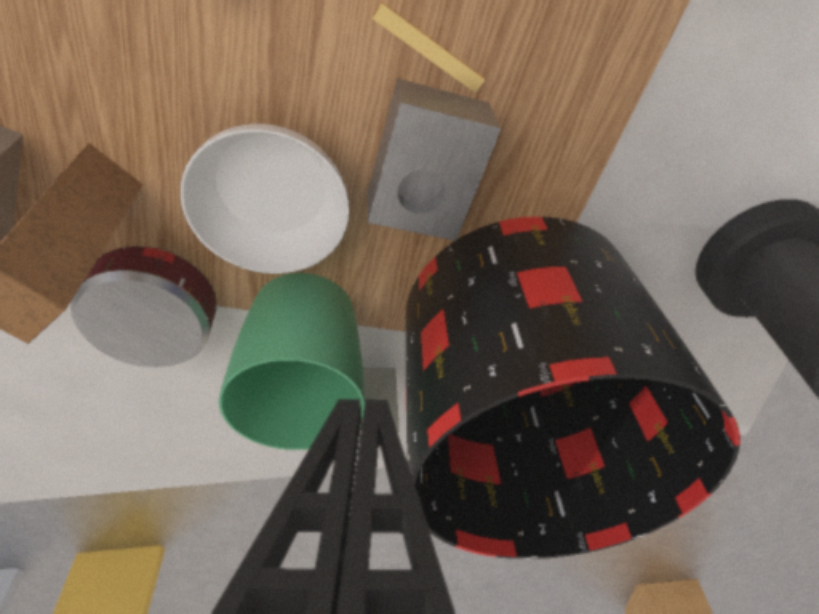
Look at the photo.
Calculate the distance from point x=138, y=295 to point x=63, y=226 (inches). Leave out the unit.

3.2

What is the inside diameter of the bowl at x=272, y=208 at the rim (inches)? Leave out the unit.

3.5

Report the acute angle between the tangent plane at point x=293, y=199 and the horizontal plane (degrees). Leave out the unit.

0

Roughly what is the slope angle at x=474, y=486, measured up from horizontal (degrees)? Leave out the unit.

88

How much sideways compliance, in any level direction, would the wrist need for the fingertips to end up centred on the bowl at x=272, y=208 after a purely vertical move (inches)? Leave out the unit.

3.6

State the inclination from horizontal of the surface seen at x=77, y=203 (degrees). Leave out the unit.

90

